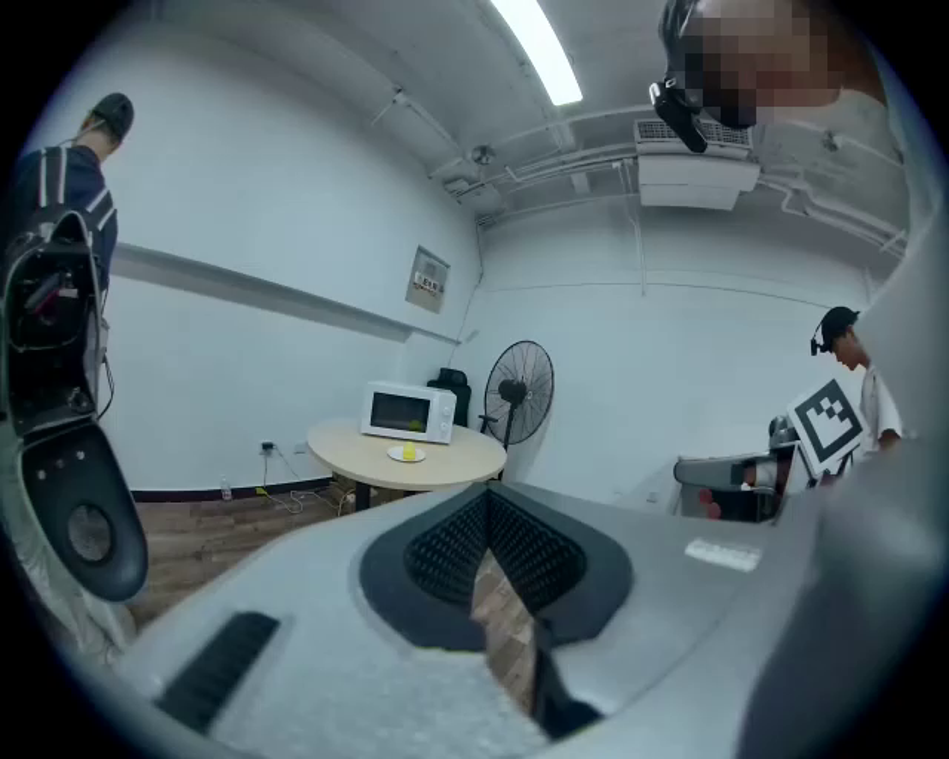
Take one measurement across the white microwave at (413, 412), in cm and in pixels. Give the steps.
Real size ≈ 43.4 cm
Endpoints: (363, 406), (452, 418)
Size in the image = √((452 − 363)² + (418 − 406)²) = 90 px
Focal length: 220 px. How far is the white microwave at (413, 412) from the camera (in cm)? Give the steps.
Distance from the camera = focal length × real size / size in the image = 220 × 43.4 / 90 = 106.1 cm
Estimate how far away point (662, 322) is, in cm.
151.2
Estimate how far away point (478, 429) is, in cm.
237.0
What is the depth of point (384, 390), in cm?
100.6
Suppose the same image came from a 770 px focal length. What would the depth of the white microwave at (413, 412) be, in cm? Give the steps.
Distance from the camera = focal length × real size / size in the image = 770 × 43.4 / 90 = 371.3 cm
